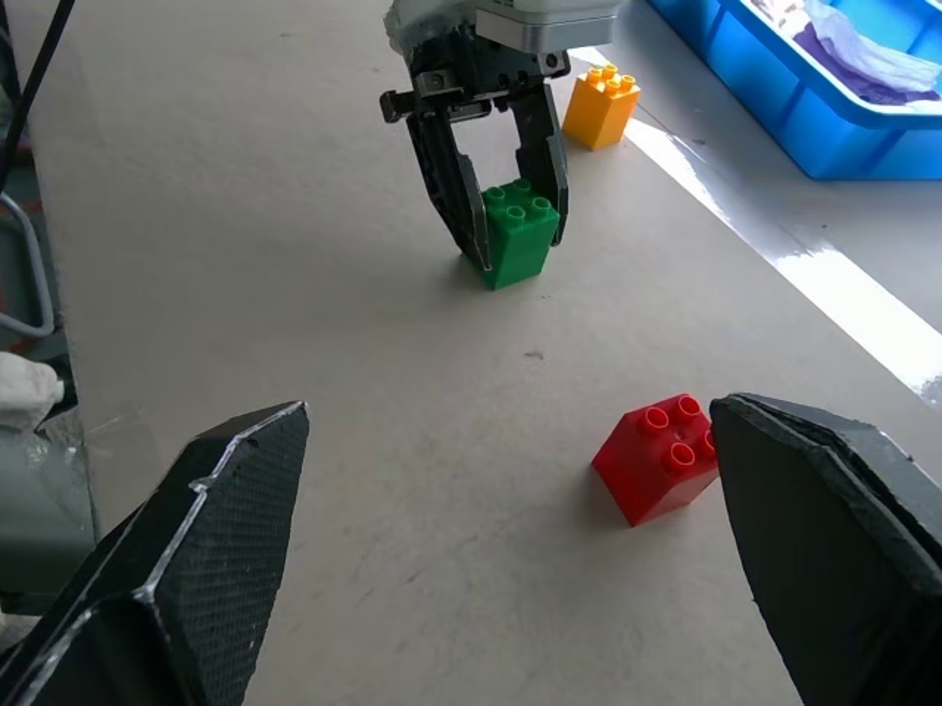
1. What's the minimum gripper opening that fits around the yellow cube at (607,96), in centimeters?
Best guess: 3.7 cm.
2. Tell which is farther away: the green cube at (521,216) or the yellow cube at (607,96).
The yellow cube is deeper.
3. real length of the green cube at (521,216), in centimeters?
I make the green cube at (521,216) about 4.7 cm.
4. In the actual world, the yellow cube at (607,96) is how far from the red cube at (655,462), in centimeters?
24.0 cm
